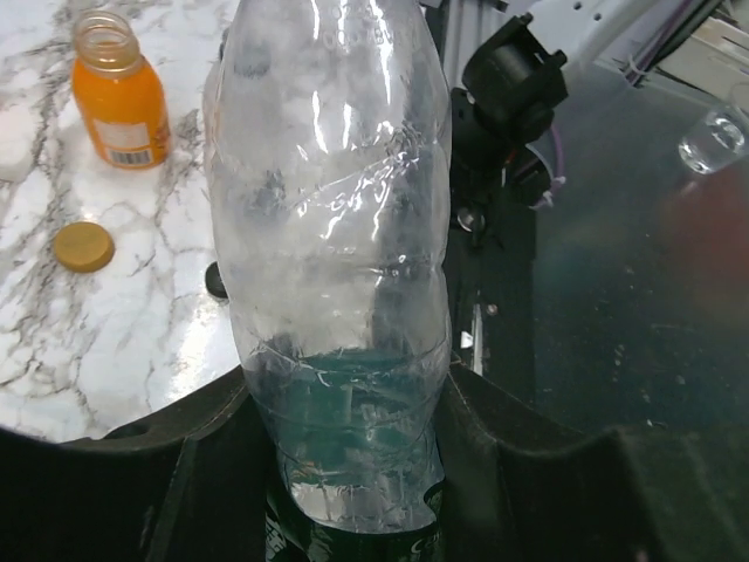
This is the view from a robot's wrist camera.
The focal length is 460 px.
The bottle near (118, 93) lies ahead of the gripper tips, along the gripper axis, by 23.8cm.
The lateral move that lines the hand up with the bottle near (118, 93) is 18.2cm left.
